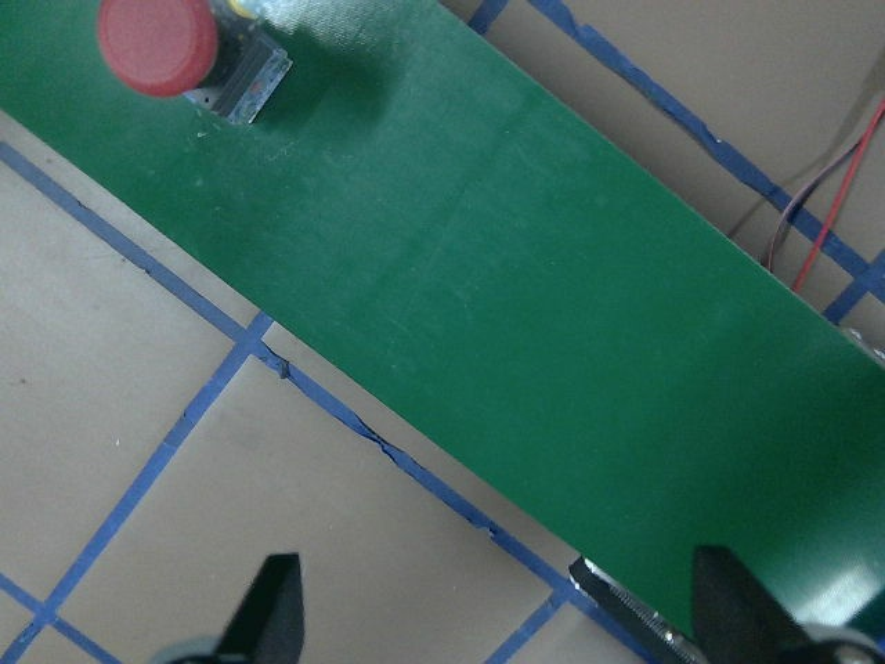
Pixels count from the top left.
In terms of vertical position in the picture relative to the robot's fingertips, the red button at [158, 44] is further up.
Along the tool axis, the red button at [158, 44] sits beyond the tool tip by 6 cm.
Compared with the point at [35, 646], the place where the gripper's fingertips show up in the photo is higher.
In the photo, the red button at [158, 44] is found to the left of the gripper.
